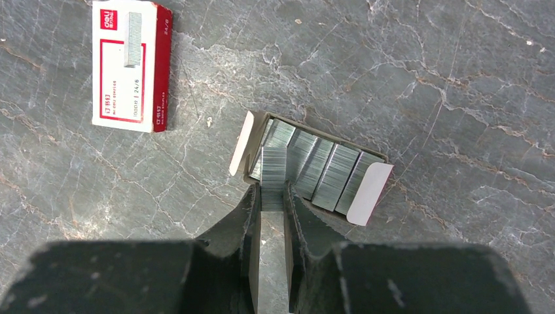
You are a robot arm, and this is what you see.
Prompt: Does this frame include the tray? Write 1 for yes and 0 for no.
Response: 1

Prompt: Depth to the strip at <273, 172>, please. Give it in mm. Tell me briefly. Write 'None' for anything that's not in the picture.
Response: Roughly 141 mm.

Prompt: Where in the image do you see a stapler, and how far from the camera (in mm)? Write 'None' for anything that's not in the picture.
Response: None

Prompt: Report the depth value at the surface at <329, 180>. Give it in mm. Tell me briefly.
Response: 151 mm.

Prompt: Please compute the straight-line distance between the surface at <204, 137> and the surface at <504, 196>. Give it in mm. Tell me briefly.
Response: Around 170 mm.

